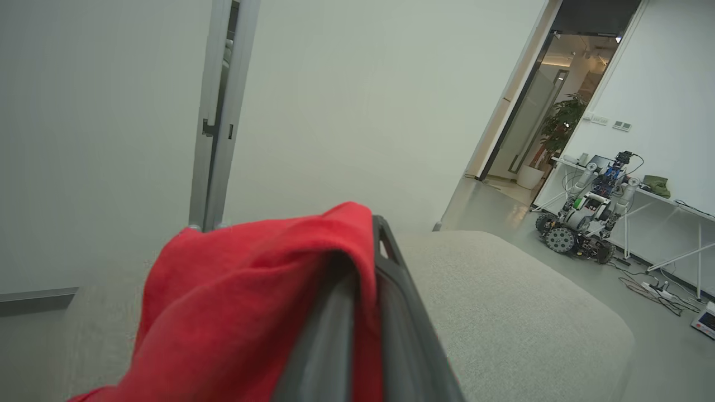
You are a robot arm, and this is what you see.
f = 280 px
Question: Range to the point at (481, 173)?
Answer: 440.0 cm.

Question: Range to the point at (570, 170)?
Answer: 337.0 cm.

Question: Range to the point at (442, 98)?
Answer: 95.3 cm.

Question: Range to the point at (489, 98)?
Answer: 109.6 cm.

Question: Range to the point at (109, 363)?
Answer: 25.4 cm.

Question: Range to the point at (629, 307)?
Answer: 179.5 cm.

